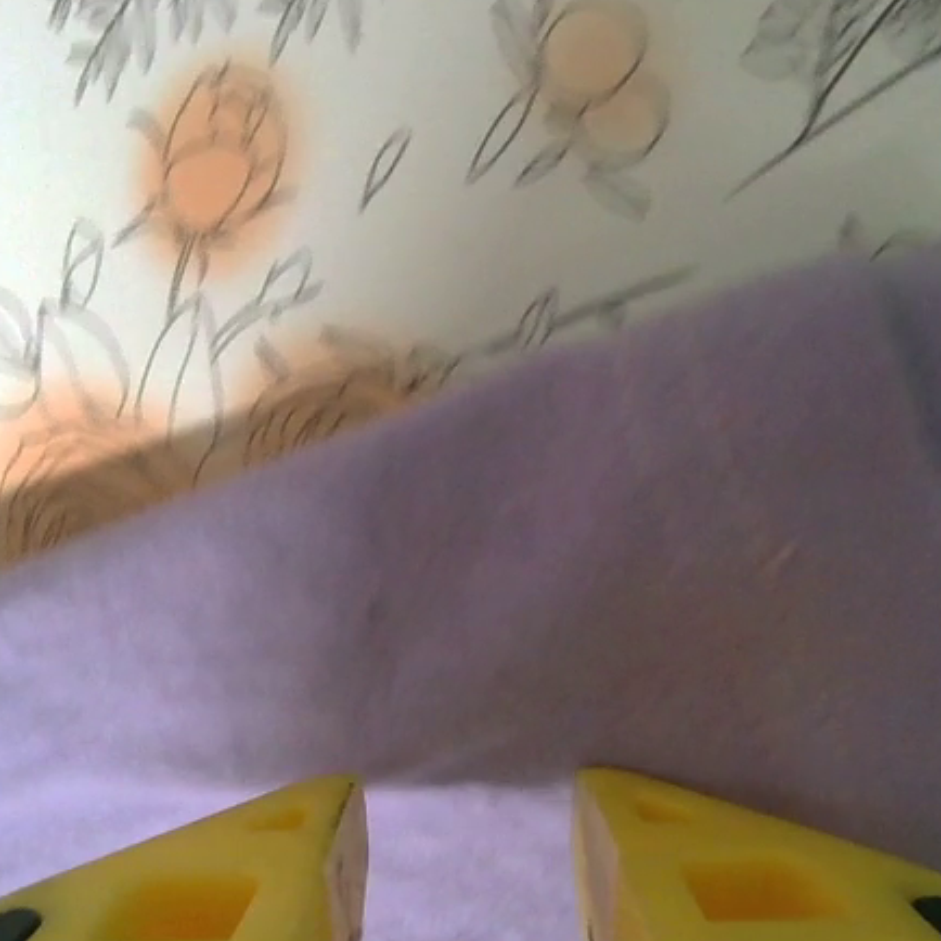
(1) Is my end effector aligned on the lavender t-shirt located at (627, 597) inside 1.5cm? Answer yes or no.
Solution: no
